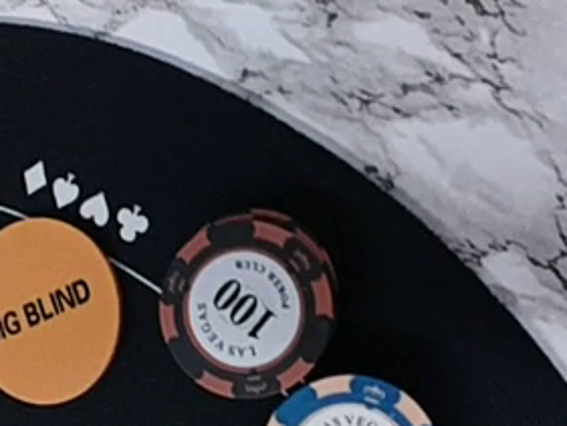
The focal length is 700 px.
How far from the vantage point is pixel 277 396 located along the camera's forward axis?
0.533ft

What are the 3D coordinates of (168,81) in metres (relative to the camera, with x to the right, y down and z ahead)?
(-0.030, -0.034, 0.179)

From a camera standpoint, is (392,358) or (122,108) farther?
(122,108)

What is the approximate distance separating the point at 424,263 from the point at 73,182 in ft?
0.307

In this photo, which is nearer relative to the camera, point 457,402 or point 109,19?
point 457,402

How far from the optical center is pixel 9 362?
0.175 meters

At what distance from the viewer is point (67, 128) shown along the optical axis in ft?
0.601

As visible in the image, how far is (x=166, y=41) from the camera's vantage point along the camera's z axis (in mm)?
183

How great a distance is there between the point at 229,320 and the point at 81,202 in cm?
5.5

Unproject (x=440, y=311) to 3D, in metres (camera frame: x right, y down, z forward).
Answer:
(0.036, 0.023, 0.158)

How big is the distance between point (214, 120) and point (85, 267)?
0.050 m

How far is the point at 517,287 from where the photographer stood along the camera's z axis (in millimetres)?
158

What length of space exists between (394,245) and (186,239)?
0.168ft

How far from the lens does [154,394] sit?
0.169 metres

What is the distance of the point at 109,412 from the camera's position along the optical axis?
171mm

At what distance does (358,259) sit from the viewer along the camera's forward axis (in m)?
0.163

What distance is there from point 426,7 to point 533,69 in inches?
1.25

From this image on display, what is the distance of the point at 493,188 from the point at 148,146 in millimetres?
87

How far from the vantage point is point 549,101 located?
0.161m

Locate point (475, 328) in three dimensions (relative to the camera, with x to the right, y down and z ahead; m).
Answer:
(0.044, 0.027, 0.156)
